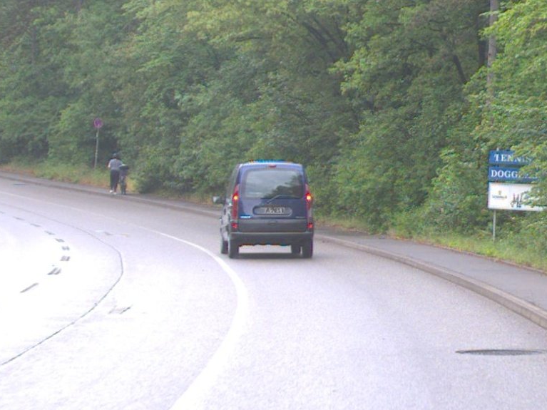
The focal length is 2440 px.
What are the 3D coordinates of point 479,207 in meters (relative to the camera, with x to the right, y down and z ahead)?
(4.39, 0.05, 51.98)

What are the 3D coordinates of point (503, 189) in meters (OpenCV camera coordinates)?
(4.81, -0.33, 50.91)

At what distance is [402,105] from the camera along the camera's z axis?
6213 centimetres

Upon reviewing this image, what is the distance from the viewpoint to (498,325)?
25806 mm

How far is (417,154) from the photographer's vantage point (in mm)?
59348

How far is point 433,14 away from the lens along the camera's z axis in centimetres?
5459

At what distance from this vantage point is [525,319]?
26478 mm

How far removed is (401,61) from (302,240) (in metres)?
13.0

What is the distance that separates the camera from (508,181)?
173 feet

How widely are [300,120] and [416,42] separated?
1773cm

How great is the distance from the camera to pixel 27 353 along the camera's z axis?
21.6 m

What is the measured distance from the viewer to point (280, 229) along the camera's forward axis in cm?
4563

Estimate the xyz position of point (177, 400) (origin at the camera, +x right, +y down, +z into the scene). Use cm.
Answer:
(-67, 136, 1718)

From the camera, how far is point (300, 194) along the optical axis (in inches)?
1801

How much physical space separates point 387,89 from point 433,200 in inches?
173
